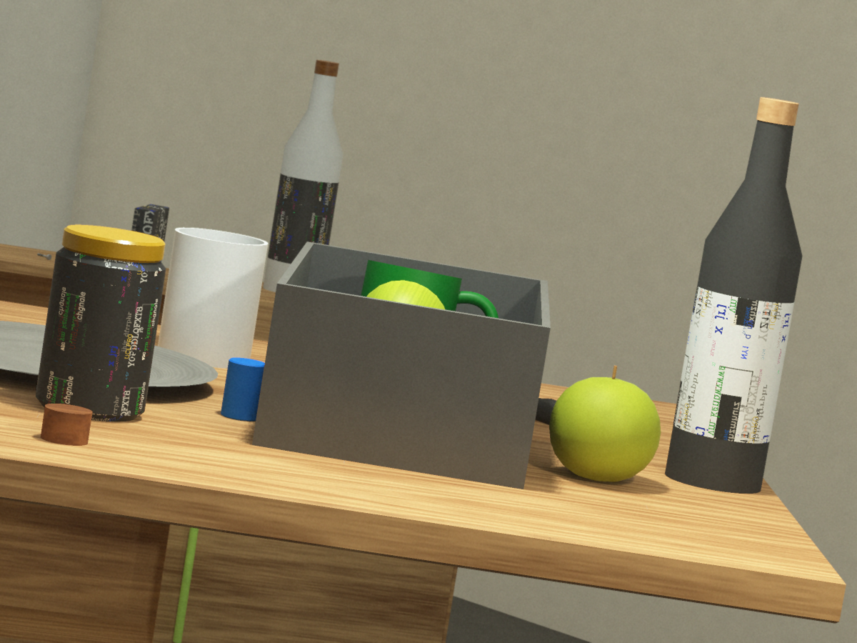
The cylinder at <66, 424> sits 207 cm from the camera.
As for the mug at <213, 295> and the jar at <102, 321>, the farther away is the mug.
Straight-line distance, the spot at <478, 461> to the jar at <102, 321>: 29 cm.
